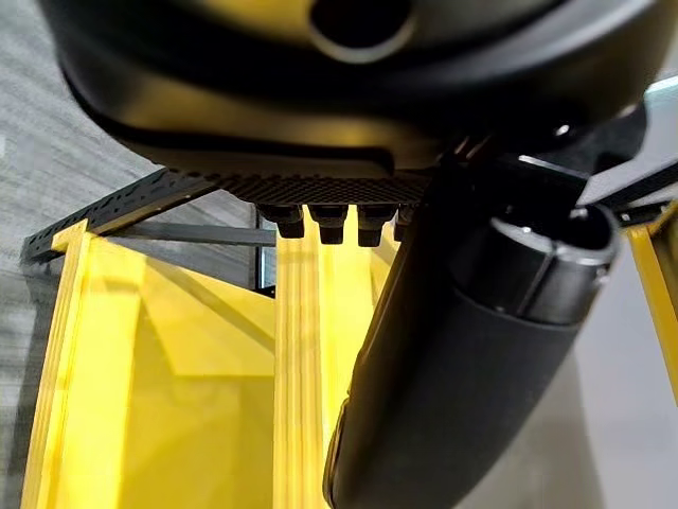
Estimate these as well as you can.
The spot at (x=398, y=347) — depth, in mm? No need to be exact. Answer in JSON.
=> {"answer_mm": 76}
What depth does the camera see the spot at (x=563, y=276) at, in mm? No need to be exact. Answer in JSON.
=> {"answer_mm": 59}
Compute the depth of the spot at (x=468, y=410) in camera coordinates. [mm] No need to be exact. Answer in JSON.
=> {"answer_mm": 74}
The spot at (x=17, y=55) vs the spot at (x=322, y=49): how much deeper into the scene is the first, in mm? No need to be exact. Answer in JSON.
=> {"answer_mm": 538}
